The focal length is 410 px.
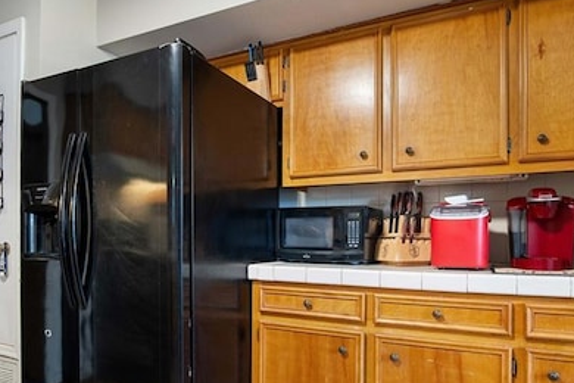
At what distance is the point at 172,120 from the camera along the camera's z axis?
1582 mm

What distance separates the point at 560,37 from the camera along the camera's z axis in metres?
1.82

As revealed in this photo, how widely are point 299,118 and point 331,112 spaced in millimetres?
188

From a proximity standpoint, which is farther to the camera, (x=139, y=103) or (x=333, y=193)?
(x=333, y=193)

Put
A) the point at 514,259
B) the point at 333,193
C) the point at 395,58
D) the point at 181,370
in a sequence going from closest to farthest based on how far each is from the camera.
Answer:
1. the point at 181,370
2. the point at 514,259
3. the point at 395,58
4. the point at 333,193

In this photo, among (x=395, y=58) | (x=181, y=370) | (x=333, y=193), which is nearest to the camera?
(x=181, y=370)

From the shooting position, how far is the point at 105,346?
1.64 meters

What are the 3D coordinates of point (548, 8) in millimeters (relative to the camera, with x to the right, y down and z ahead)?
(1114, -771, 1857)

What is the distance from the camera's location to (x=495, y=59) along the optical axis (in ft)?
6.31

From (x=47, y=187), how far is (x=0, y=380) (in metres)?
1.13

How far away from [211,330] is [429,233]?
1.22m

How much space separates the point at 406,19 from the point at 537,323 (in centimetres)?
150

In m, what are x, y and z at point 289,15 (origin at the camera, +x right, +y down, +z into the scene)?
(0.01, -0.87, 2.15)

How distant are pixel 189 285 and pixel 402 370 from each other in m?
0.95

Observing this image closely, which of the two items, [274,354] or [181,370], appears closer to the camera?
[181,370]

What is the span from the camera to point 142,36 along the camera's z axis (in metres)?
2.37

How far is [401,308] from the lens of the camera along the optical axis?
167 centimetres

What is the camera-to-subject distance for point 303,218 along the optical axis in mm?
2149

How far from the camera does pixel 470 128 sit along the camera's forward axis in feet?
6.37

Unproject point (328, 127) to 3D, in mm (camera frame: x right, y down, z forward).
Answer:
(223, -333, 2238)

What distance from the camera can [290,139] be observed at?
2332 millimetres

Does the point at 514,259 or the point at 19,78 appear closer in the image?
the point at 514,259

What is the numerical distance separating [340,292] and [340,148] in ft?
2.60
